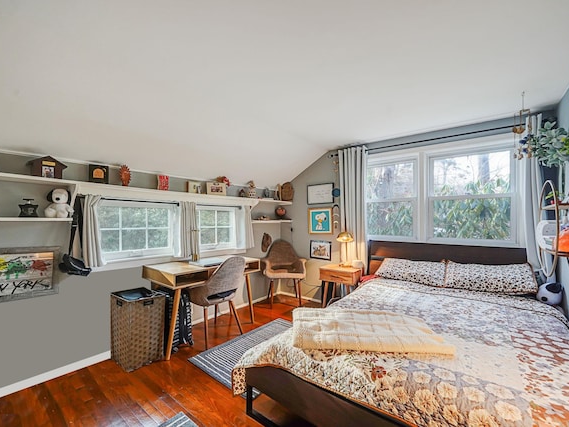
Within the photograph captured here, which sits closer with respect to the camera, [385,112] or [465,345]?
[465,345]

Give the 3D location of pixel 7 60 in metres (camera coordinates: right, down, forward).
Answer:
(-1.59, -0.88, 1.48)

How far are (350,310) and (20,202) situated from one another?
2604 millimetres

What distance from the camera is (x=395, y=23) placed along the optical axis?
4.70 feet

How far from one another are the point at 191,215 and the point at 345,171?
2101mm

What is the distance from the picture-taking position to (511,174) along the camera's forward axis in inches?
115

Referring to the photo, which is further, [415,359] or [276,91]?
[276,91]

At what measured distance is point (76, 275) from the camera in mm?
2237

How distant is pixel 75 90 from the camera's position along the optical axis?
1.79 m

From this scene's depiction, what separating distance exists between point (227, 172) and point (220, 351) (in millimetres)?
2049

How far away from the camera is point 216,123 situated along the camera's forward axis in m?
2.58

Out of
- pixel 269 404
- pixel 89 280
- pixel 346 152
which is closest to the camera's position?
pixel 269 404

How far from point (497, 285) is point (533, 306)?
0.35m

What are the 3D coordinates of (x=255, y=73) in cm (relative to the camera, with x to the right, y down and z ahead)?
(-21, -99, 189)

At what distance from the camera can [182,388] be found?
2.03m

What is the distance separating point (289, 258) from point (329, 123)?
216 cm

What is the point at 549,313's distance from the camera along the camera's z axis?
6.77 ft

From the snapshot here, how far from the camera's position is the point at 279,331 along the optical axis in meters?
3.05

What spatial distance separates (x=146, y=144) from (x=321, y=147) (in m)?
2.29

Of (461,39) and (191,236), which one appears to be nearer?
(461,39)

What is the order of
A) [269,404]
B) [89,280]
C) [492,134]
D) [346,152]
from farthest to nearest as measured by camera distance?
1. [346,152]
2. [492,134]
3. [89,280]
4. [269,404]

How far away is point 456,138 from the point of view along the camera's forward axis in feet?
10.1

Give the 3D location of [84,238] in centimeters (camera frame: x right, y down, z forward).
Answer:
(-174, 22, 227)
